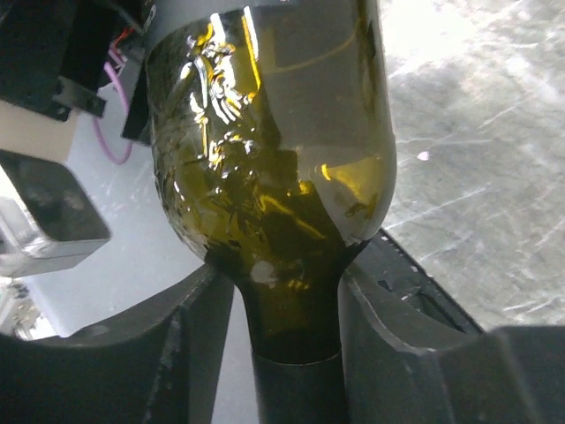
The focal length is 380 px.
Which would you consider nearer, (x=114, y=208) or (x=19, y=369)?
(x=19, y=369)

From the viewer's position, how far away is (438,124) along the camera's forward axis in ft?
1.092

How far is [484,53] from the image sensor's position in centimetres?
31.2

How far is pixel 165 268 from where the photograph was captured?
497mm

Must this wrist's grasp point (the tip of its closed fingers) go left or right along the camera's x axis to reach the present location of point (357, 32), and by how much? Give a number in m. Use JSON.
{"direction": "right", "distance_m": 0.020}

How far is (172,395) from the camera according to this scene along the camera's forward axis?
7.9 cm

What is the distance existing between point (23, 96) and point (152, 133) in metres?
0.044

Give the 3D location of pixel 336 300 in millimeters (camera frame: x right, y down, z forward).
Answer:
(17, 28, 120)

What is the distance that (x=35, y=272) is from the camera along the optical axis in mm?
146

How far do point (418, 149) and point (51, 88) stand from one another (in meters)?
0.292

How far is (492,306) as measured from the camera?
31.6cm

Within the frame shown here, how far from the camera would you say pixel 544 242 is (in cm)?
29.6

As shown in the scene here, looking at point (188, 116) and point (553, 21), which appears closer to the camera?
point (188, 116)

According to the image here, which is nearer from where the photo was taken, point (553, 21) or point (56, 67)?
point (56, 67)

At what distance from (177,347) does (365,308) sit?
4.2 cm

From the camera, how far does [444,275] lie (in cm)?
33.4

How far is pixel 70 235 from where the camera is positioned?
0.147 meters

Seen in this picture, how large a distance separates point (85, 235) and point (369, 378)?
0.417 feet

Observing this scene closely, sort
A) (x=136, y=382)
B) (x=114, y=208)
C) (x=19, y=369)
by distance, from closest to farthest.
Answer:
(x=19, y=369), (x=136, y=382), (x=114, y=208)

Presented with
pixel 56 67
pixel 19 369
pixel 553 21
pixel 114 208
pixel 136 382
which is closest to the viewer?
pixel 19 369

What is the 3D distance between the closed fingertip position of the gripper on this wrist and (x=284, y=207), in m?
0.053

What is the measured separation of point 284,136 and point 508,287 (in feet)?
0.967

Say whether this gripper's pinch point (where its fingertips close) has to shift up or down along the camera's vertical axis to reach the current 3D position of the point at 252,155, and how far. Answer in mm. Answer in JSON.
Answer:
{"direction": "up", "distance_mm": 32}

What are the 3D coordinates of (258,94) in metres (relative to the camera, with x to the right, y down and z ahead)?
(-0.006, -0.030, 0.096)

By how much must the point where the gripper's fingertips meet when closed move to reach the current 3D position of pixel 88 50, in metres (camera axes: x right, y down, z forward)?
(-0.082, -0.086, 0.014)

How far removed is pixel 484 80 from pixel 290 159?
29.0cm

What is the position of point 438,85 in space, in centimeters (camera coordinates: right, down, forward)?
(13.8, -11.2, 33.2)
